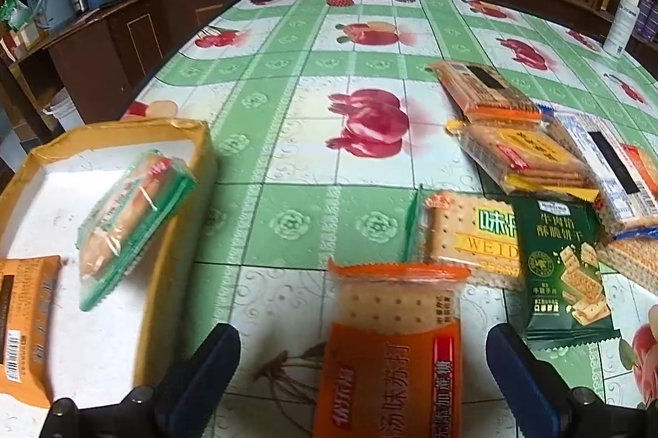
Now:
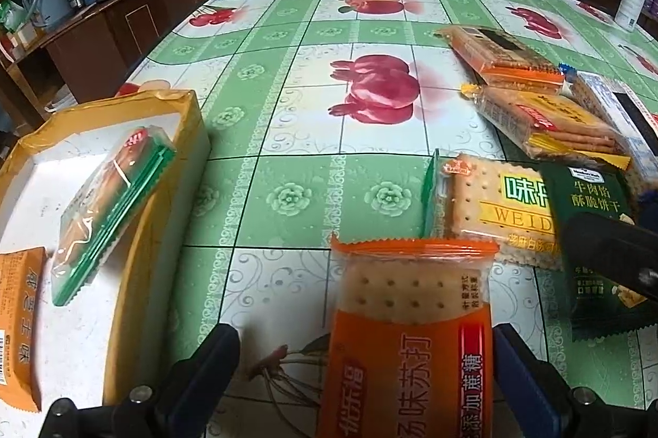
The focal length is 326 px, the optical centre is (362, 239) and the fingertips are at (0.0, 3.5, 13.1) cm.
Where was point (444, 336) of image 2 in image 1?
[421, 345]
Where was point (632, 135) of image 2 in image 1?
[606, 175]
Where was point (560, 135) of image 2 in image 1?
[534, 172]
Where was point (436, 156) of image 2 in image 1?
[420, 190]
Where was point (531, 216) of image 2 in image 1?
[500, 245]
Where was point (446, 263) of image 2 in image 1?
[425, 284]
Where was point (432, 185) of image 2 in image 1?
[416, 216]
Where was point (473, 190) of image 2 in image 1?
[450, 222]
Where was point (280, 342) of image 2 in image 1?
[282, 348]
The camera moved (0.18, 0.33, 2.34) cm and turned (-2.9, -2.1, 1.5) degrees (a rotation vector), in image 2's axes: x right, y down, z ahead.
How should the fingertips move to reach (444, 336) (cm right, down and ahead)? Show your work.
Match in image 1: (421, 345)
Lens distortion: small
Corrected for the turn = (421, 345) rotated by (2.9, 2.1, -1.5) degrees = (435, 326)
Shift in y = 326 - 336 = -10 px
Pixels from centre = 326 - 239 = 87 px
Depth = (focal length × move down - pixels from centre × move ahead) / shift = (326 × 0.33 - 87 × 2.34) / (-10) = (107.58 - 203.58) / (-10) = -96 / (-10) = 9.6 cm
Right of the camera ≈ 2.6 cm
Down from the camera ≈ 3.0 cm
From the fingertips = (right, down, depth) - fingertips = (2.6, 3.0, 9.6) - (0.0, 3.5, 13.1) = (2.6, -0.5, -3.5) cm
Between the fingers? maybe
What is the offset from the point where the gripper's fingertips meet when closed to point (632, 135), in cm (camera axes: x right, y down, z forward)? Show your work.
Match in image 1: (606, 175)
Lens distortion: too large to triangulate
Depth ≈ 13.3 cm
Right of the camera ≈ 15.8 cm
Down from the camera ≈ -6.1 cm
From the fingertips = (right, down, depth) - fingertips = (15.8, -6.1, 13.3) - (0.0, 3.5, 13.1) = (15.8, -9.6, 0.2) cm
Between the fingers? no
